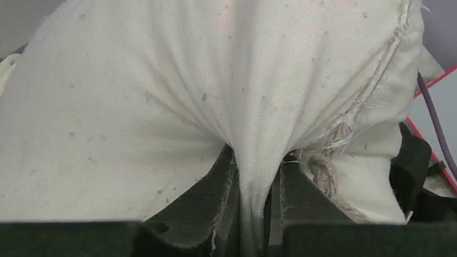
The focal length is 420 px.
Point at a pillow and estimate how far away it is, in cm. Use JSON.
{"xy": [238, 42], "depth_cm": 13.6}
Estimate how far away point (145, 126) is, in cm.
15.3
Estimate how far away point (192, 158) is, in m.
0.152
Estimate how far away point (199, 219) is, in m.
0.078
